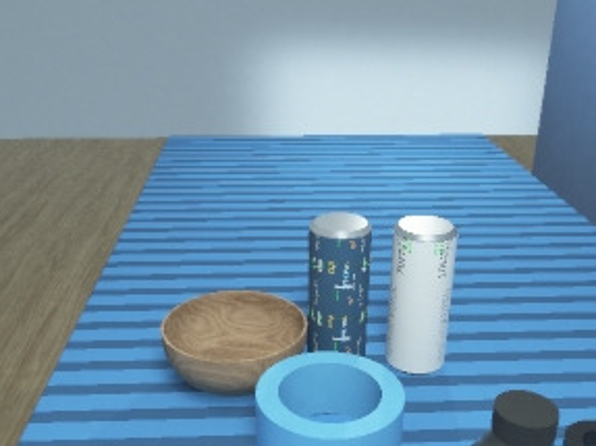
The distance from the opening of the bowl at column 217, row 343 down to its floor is 2 inches.
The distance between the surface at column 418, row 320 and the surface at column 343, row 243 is 4 inches.
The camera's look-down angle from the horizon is 21°.
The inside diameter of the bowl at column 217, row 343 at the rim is 5 inches.
